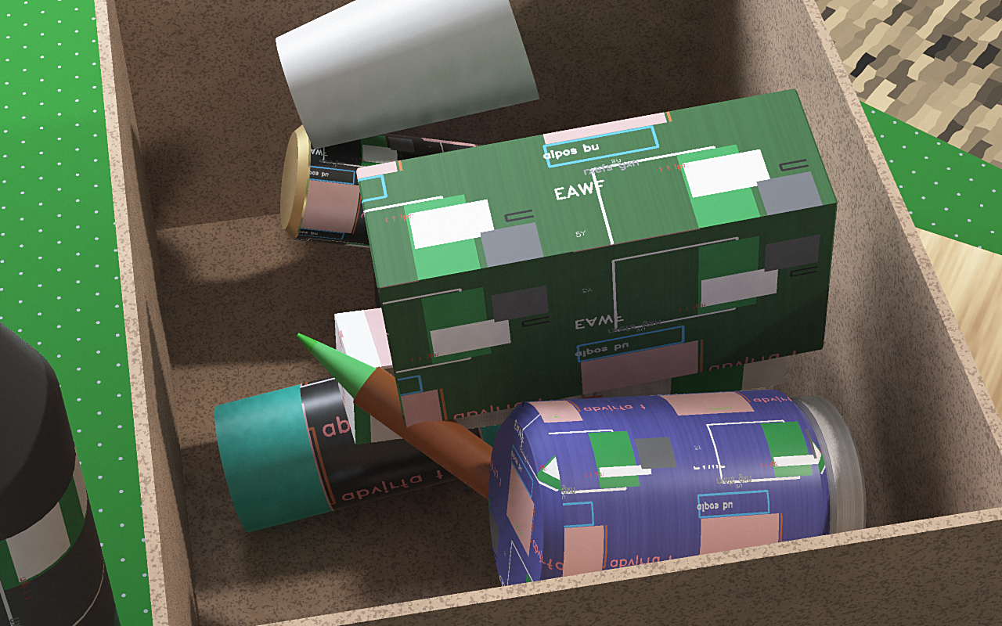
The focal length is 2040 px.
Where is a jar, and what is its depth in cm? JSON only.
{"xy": [666, 479], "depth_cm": 73.7}
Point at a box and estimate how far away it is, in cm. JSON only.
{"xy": [601, 256], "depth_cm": 75.4}
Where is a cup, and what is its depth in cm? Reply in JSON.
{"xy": [403, 66], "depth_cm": 86.8}
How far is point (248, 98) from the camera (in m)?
1.02
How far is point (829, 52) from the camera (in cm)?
84.5
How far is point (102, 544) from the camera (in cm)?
94.9
